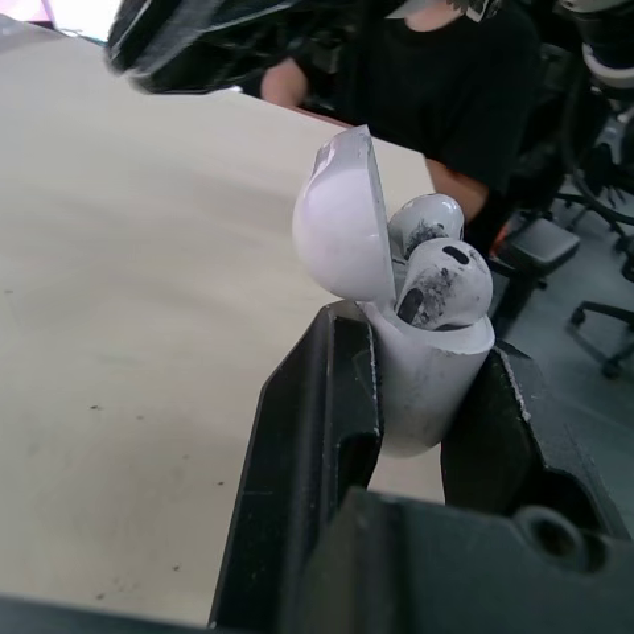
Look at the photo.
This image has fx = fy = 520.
**Question:** Before I go further, how long is the lid @ 340,225? Use a full sentence.
**Answer:** The estimate for the length of the lid @ 340,225 is 0.024 m.

**Question:** the lid @ 340,225, width
Use a full sentence.
**Answer:** The lid @ 340,225 is roughly 0.013 m across.

